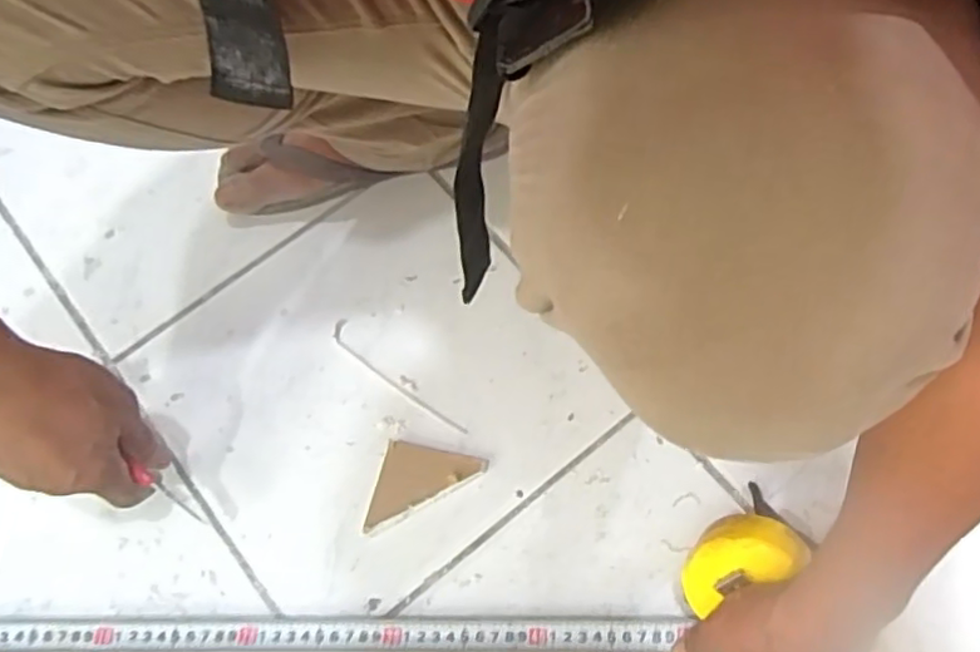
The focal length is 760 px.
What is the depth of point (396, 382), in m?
0.581
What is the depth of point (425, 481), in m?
0.543
